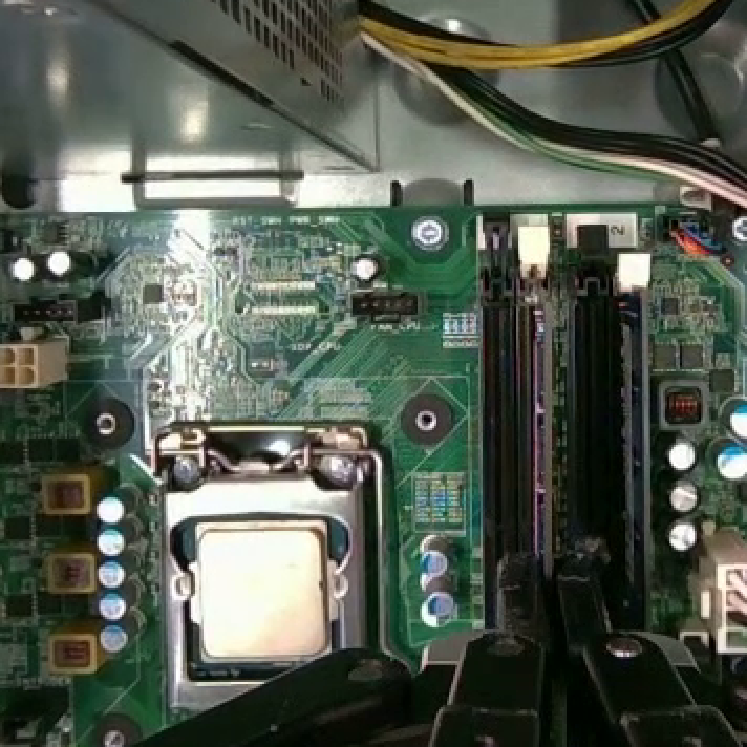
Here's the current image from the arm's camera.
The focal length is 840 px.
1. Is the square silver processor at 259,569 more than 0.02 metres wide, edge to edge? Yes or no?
Yes
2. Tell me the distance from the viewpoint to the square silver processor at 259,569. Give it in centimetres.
Depth: 19 centimetres.
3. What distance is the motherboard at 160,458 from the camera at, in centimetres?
Roughly 19 centimetres.
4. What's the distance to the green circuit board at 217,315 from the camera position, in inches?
Close to 8 inches.
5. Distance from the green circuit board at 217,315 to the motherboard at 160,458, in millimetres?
About 35 millimetres, straight-line.
